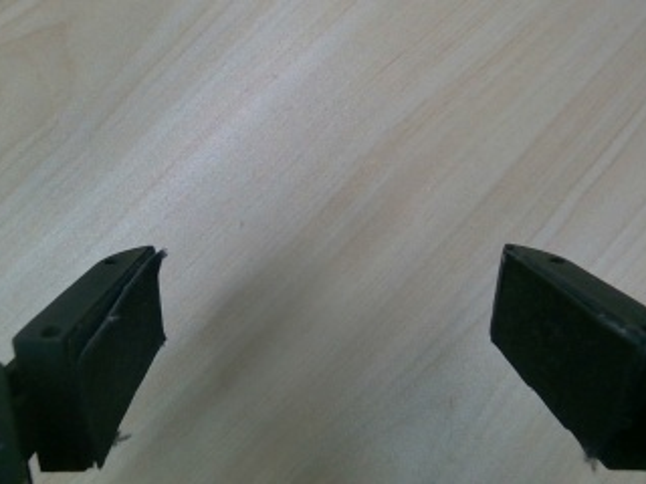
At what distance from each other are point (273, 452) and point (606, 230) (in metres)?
0.142

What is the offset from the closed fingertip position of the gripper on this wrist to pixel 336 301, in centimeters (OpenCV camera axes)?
(0.5, 1.3, 3.5)

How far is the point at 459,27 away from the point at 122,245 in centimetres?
14.5

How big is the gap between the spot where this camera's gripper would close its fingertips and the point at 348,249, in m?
0.039

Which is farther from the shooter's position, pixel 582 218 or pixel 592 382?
pixel 582 218

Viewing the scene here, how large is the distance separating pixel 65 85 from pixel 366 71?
4.14 inches

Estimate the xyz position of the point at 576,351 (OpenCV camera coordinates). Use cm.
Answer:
(4.2, 1.8, 7.6)

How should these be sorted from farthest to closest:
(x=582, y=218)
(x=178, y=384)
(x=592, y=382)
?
(x=582, y=218)
(x=178, y=384)
(x=592, y=382)

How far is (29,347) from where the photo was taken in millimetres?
58

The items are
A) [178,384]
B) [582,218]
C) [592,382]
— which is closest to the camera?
[592,382]

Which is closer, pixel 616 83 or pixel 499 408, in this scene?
pixel 499 408

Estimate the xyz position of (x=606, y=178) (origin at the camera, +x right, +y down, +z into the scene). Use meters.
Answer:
(0.104, -0.024, 0.171)

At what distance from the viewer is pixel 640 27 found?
0.591ft

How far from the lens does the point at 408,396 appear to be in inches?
5.90

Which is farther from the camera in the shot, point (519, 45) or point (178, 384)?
point (519, 45)

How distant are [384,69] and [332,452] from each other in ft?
0.441

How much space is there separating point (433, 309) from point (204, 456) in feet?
0.295

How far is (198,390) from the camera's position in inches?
5.48

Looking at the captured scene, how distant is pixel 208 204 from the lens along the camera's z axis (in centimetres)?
14.6

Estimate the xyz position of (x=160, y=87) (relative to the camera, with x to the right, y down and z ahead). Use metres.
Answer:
(-0.056, -0.054, 0.147)

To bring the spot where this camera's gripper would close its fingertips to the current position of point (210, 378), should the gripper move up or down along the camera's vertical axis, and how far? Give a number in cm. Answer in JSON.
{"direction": "down", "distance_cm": 3.7}

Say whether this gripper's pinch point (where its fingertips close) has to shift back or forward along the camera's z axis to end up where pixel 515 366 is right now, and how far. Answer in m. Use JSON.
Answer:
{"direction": "back", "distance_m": 0.022}

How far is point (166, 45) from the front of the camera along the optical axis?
0.149m

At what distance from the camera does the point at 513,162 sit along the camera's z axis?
165 mm

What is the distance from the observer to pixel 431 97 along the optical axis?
6.41 inches

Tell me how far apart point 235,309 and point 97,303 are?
3.00 inches

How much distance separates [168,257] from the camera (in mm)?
142
